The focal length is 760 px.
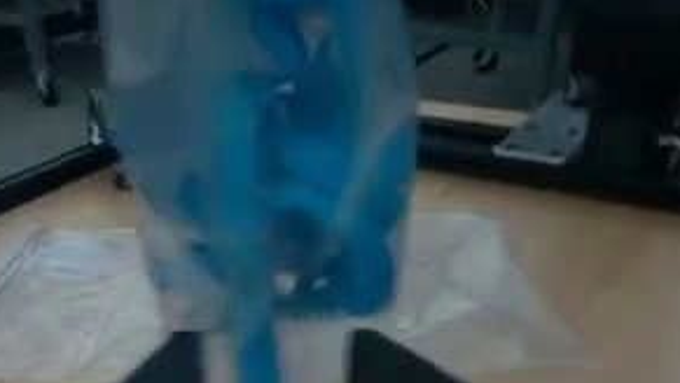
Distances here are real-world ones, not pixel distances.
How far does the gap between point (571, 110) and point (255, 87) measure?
0.583 meters

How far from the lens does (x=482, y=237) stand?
0.507 m

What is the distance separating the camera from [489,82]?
3592 millimetres

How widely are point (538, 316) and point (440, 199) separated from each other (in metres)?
0.163

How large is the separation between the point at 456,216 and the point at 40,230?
0.941 feet

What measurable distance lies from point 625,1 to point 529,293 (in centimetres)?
20.1

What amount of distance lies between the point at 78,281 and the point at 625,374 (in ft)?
0.971

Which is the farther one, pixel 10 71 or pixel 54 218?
pixel 10 71

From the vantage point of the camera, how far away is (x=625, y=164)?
56.2 centimetres

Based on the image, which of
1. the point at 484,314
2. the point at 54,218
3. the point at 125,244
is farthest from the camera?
the point at 54,218

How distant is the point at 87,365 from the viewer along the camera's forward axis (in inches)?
14.02

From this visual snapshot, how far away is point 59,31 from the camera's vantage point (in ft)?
13.507

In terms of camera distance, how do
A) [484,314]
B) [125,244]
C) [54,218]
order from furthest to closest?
[54,218]
[125,244]
[484,314]

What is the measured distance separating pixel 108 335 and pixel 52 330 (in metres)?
0.032

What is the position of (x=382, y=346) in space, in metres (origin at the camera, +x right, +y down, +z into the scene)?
(0.005, 0.021, 0.102)

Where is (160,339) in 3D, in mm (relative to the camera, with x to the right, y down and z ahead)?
(-93, 77, 380)

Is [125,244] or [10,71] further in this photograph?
[10,71]

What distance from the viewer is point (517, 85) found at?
11.709 ft

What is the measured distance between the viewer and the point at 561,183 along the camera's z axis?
576 millimetres

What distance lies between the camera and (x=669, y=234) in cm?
51.8

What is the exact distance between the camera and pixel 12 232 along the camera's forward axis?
49.7cm

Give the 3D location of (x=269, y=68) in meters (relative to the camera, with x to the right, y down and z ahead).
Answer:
(-0.012, -0.021, 0.130)
